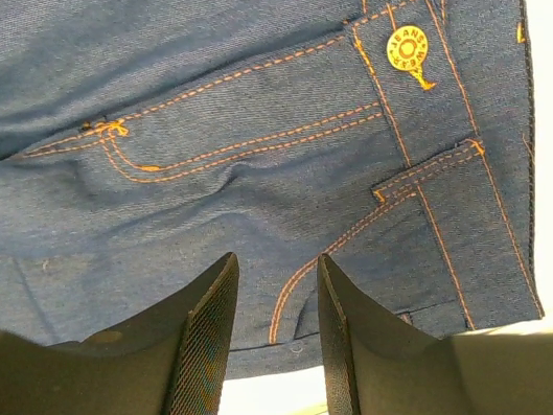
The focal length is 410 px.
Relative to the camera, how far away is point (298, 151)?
23.4 cm

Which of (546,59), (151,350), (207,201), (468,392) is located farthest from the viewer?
(207,201)

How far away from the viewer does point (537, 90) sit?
20.6 centimetres

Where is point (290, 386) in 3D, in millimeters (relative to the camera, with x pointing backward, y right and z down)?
(-318, 11, 141)

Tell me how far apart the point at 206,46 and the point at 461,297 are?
0.681ft

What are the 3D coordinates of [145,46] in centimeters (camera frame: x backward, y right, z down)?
(-21.9, -6.8, -8.5)

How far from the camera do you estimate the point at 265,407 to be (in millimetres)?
332

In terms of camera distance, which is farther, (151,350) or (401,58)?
(401,58)

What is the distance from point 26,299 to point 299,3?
0.891 ft

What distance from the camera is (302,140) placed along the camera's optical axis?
0.756 feet

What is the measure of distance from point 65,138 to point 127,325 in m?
0.198

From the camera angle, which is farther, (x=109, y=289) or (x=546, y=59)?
(x=109, y=289)

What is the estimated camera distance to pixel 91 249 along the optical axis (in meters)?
0.273

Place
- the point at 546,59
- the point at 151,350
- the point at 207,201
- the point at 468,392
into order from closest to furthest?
the point at 468,392
the point at 151,350
the point at 546,59
the point at 207,201

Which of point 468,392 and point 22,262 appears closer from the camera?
point 468,392

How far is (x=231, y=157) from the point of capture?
9.47 inches

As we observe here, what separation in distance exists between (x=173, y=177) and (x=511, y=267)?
0.693ft

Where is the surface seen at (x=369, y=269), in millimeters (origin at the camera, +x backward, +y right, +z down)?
(-262, 60, 40)

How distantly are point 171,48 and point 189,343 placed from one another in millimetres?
178

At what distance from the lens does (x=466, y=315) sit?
0.808 feet

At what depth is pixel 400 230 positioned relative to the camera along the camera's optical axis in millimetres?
245

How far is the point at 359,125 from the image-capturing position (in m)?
0.223

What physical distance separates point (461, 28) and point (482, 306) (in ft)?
0.522
